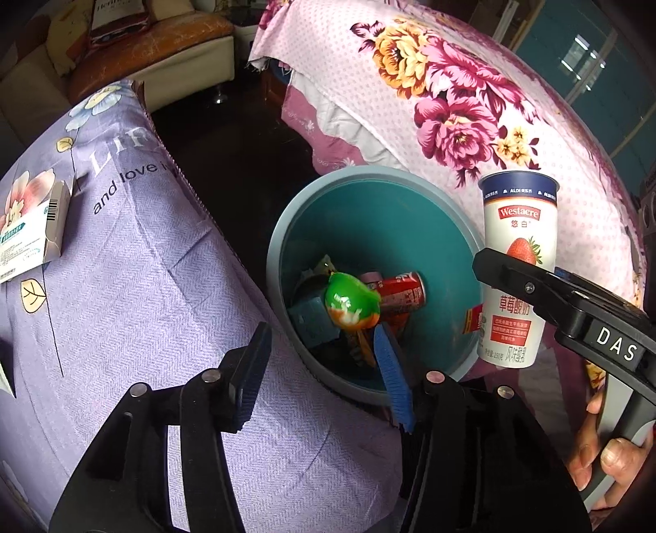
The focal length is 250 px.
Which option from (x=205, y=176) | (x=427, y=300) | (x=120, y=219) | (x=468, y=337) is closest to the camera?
(x=120, y=219)

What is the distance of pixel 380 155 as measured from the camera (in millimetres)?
418

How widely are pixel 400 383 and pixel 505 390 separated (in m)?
0.04

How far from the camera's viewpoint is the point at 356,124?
413 millimetres

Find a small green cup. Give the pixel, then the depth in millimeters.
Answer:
[351, 304], 246 millimeters

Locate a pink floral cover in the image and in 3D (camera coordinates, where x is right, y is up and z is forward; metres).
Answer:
[451, 103], at (0.172, 0.215, 0.248)

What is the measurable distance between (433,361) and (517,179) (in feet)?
0.70

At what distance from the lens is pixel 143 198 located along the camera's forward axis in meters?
0.14

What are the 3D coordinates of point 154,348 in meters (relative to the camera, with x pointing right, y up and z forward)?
(-0.095, -0.046, 0.115)

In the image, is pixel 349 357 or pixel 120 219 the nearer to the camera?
pixel 120 219

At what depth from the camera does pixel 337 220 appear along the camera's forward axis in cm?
31.3

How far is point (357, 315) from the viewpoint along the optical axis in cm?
24.5

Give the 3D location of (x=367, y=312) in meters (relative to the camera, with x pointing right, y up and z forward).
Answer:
(0.047, -0.045, 0.247)

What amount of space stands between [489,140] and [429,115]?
0.09 metres

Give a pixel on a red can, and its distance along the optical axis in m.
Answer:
(404, 291), 0.323 m

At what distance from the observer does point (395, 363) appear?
87mm

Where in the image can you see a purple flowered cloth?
[123, 287]

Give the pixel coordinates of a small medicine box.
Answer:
(33,242)

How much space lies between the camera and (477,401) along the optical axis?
0.07 m

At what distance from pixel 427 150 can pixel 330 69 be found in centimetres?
22.6

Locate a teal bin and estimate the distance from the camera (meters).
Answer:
(381,224), 0.331 meters

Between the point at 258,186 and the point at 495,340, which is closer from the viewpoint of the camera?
the point at 495,340

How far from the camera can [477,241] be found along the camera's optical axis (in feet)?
0.79
